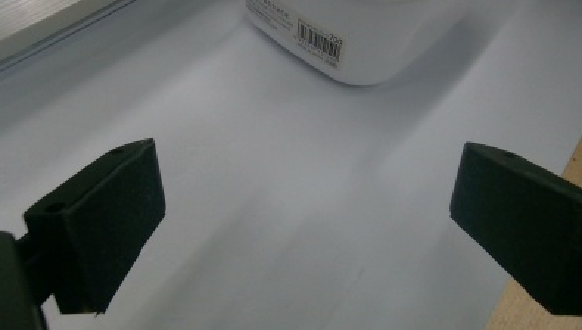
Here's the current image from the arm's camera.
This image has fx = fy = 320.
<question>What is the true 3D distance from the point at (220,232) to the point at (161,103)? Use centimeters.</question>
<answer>7.8 cm</answer>
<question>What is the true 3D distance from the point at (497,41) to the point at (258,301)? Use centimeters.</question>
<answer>20.4 cm</answer>
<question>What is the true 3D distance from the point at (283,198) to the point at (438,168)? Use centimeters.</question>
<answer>7.4 cm</answer>
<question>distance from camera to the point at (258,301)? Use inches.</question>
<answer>4.7 in</answer>
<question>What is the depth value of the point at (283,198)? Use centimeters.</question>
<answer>14.0 cm</answer>
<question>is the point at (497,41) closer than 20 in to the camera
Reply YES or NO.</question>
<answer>YES</answer>
